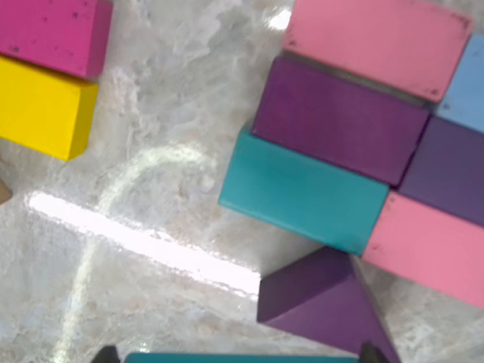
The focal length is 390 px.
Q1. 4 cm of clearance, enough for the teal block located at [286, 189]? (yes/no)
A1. Yes

